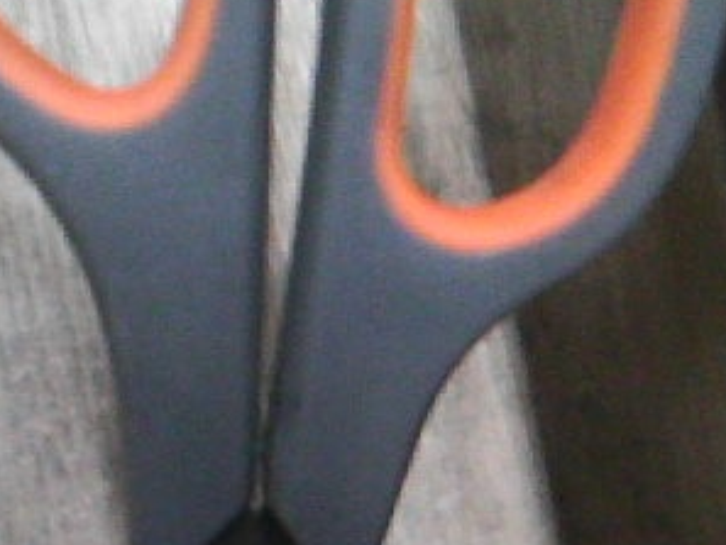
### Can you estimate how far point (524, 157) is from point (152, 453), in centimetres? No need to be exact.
11 cm

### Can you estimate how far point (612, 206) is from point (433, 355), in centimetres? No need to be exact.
2 cm

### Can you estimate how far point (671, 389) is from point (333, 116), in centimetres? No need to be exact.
12 cm

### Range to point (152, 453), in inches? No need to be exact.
4 in

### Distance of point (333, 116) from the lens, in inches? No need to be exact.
4 in

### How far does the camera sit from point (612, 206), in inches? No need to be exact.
4 in

